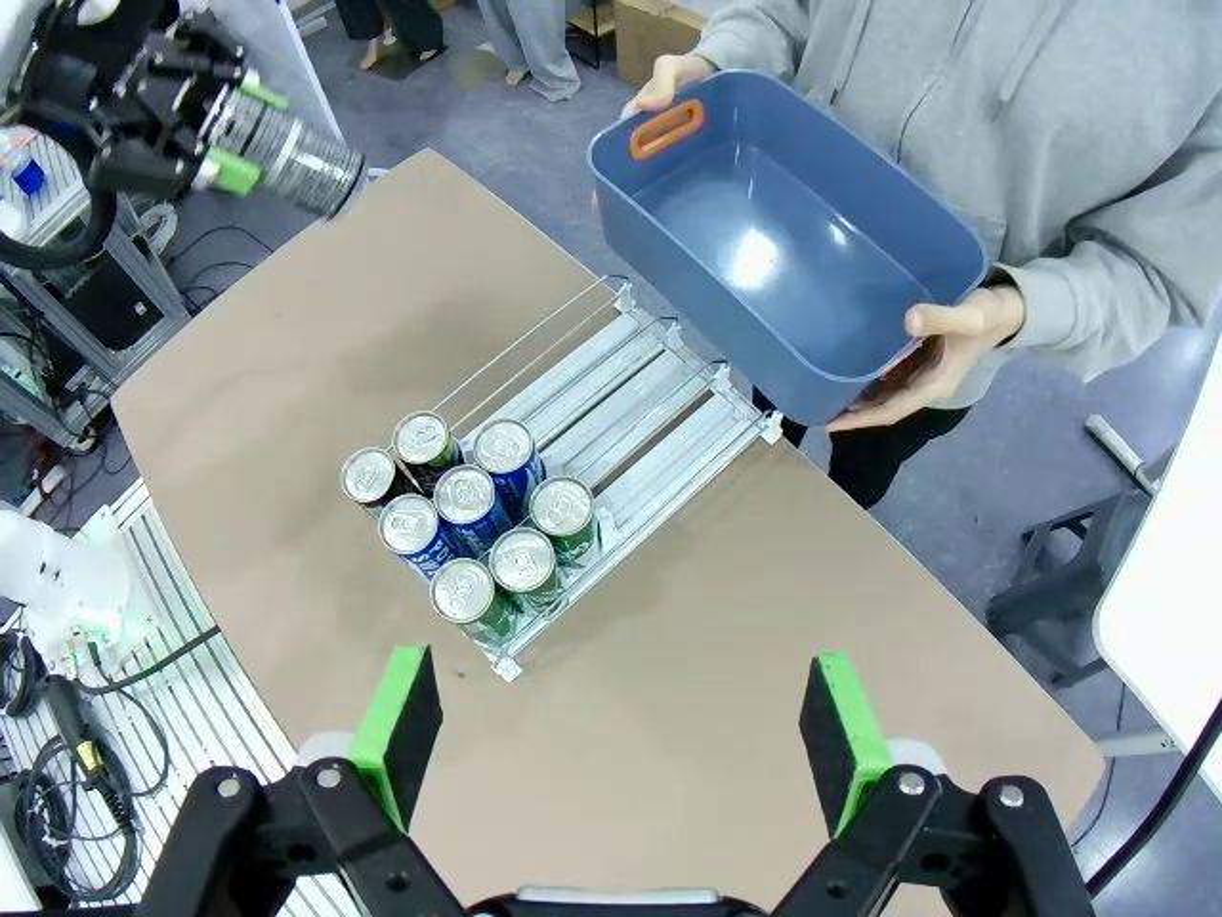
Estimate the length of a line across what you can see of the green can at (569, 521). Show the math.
Physical span ≈ 5.0 cm
Endpoints: (533, 521), (596, 521)
Span in pixels = 596 - 533 = 63 px
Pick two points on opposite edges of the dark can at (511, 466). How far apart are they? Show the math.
Physical span ≈ 4.3 cm
Endpoints: (493, 478), (537, 451)
Span in pixels = sqrt((537 - 493)^2 + (478 - 451)^2) = 52 px
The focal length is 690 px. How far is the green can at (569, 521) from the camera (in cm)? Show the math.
Depth = focal length * physical span / span in pixels = 690 * 5.0 / 63 = 54.8 cm
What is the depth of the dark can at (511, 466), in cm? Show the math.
Depth = focal length * physical span / span in pixels = 690 * 4.3 / 52 = 57.1 cm
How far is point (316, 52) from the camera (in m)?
2.417
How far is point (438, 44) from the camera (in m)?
2.225
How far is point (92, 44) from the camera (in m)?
0.235
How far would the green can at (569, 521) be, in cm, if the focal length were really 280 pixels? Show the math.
Depth = focal length * physical span / span in pixels = 280 * 5.0 / 63 = 22.2 cm
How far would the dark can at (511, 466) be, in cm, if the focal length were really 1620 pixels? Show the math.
Depth = focal length * physical span / span in pixels = 1620 * 4.3 / 52 = 134.0 cm
